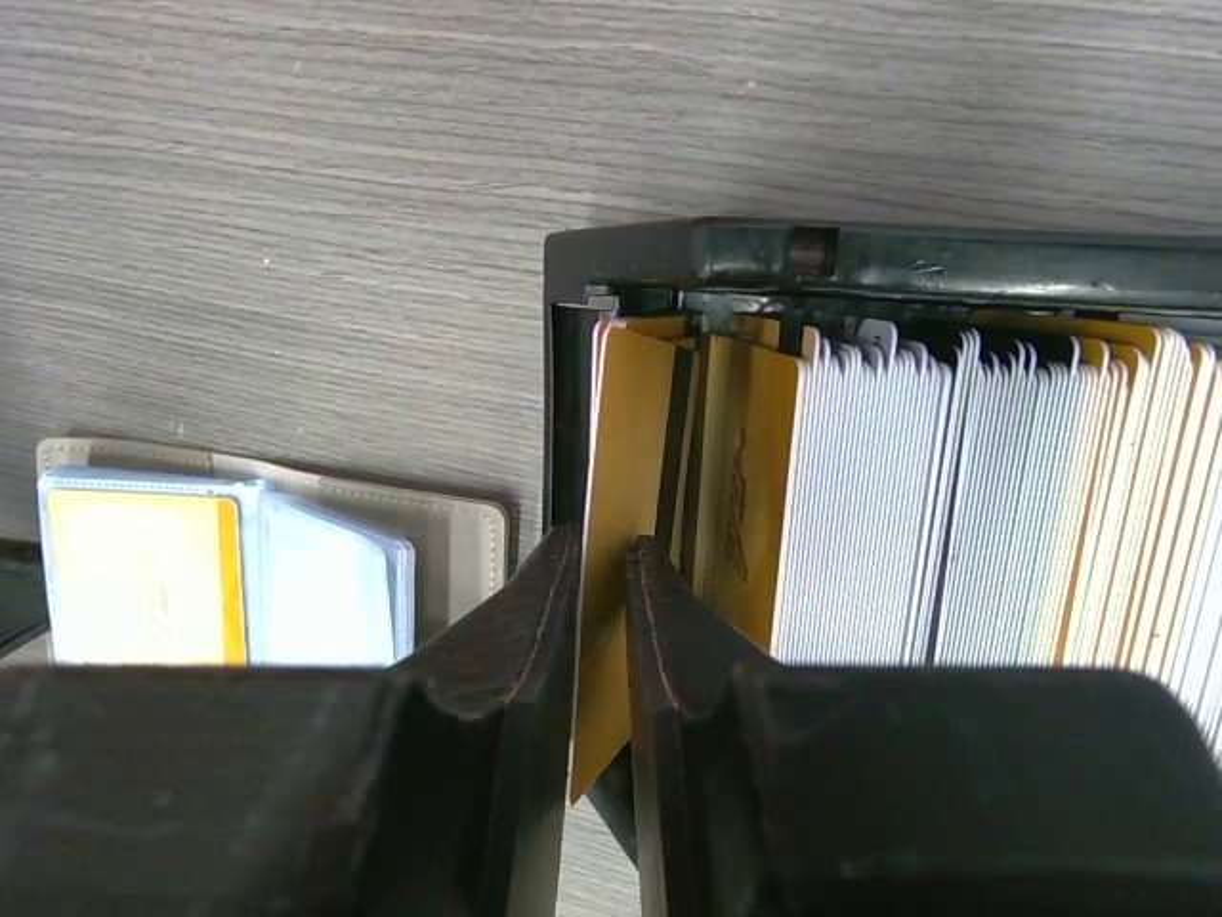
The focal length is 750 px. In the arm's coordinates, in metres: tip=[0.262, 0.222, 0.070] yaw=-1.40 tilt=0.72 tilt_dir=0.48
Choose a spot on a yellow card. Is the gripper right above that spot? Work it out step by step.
Yellow card: pixel (146, 577)
Where the gripper would land: (655, 487)
Error right in the image ≈ -0.151 m
Error up in the image ≈ -0.034 m
Image right, in the arm's axes = (cos(yaw), sin(yaw)) = (cos(-1.40), sin(-1.40)) = (0.170, -0.985)
Image up, in the arm's axes = (-sin(yaw), cos(yaw)) = (0.985, 0.170)
Move = error right · image right + error up · image up = -0.151 · (0.170, -0.985) + (-0.034) · (0.985, 0.170) = (-0.059, 0.143) m
Goal = tip + move = (0.262, 0.222) + (-0.059, 0.143) = (0.203, 0.365) m
Length of the move = √((-0.059)² + 0.143²) = 0.155 m
Lined up (within 0.02 m)? 0.155 ≥ 0.02, so no
